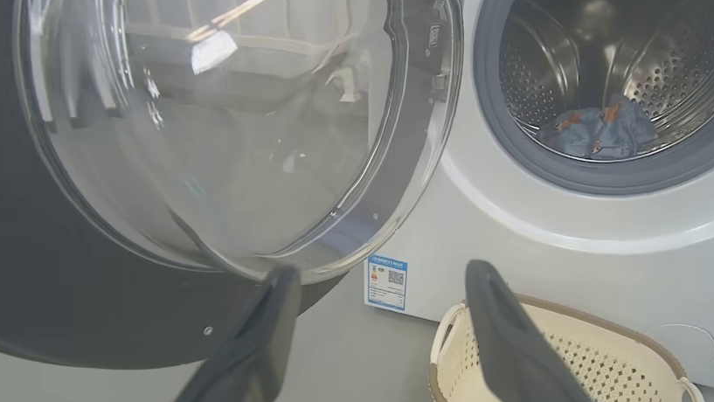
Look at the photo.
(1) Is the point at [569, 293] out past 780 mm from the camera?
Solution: no
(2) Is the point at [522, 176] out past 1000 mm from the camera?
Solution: no
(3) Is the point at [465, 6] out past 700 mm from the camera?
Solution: no
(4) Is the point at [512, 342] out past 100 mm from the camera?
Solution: no
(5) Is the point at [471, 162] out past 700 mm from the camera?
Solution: no
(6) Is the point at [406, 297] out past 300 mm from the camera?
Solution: yes
